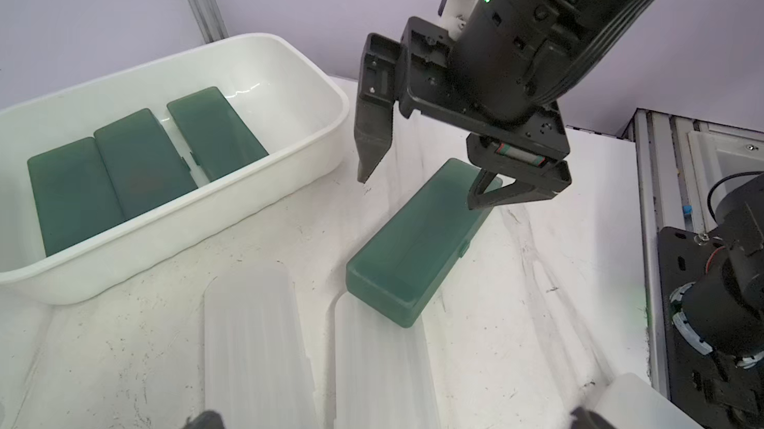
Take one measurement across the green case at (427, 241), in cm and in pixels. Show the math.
Actual size ≈ 7.1 cm
Edges: (393, 216), (455, 261)
Apparent size = √((455 − 393)² + (261 − 216)²) = 77 px
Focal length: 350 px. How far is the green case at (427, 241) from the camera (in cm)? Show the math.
Depth = focal length × actual size / apparent size = 350 × 7.1 / 77 = 32.3 cm
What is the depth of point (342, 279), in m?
0.340
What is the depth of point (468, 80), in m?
0.187
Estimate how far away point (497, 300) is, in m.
0.328
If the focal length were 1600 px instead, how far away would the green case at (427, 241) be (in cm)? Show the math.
Depth = focal length × actual size / apparent size = 1600 × 7.1 / 77 = 147.5 cm
